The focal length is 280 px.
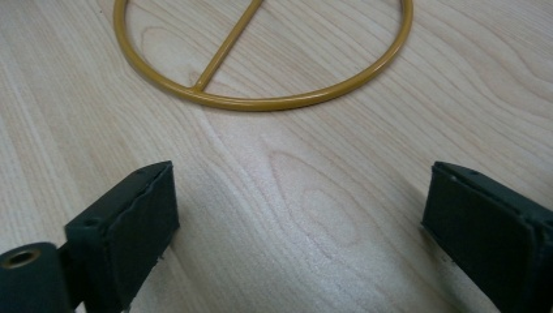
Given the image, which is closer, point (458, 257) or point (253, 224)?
point (458, 257)

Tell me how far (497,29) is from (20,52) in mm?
238

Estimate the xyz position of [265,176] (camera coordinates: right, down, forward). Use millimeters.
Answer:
(-4, 8, 106)

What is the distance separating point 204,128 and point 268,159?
30mm

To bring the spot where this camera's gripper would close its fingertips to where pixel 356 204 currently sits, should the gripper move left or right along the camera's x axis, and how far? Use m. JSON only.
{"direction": "right", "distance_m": 0.020}

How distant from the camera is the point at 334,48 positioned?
0.14m

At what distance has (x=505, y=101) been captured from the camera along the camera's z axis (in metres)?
0.12

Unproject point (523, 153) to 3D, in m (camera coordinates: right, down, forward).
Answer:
(0.097, -0.001, 0.111)

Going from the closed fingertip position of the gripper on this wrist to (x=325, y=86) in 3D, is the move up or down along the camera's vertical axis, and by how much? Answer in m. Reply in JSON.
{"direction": "up", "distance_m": 0.038}

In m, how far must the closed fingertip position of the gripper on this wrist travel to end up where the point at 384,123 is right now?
0.04

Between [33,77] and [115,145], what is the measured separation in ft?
0.20

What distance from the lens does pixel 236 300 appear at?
86 millimetres

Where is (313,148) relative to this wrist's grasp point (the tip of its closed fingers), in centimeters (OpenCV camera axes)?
(0.6, -1.0, -0.1)

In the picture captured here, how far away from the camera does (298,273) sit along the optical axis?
0.295 ft

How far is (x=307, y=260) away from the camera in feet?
0.30

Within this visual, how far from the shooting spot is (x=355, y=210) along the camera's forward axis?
0.10 metres

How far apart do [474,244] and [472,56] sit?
10.8 cm

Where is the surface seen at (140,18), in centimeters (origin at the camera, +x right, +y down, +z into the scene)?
(-7.2, -7.3, 14.9)

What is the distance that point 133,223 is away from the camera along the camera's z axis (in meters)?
0.06

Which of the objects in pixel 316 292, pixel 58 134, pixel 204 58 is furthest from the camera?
pixel 204 58

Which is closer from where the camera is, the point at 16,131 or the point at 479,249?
the point at 479,249

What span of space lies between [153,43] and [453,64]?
0.15m

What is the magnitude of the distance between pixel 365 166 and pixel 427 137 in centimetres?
3.0

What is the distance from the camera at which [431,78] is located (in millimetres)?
129

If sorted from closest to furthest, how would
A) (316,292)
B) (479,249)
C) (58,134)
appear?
(479,249) < (316,292) < (58,134)

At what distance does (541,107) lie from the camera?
0.12 meters

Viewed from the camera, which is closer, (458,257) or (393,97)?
(458,257)
